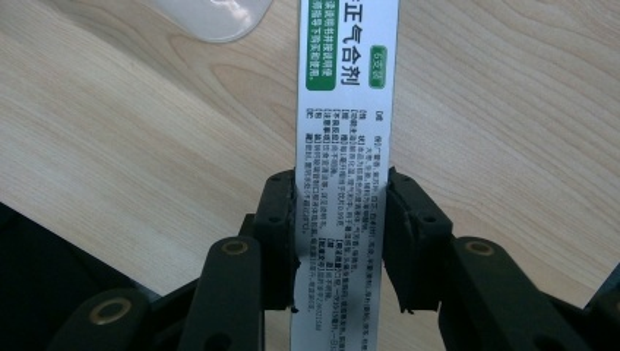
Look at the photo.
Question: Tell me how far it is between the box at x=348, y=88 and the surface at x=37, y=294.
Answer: 294 millimeters

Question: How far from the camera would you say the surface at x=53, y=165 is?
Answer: 183 millimeters

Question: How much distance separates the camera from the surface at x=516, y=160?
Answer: 186 millimeters

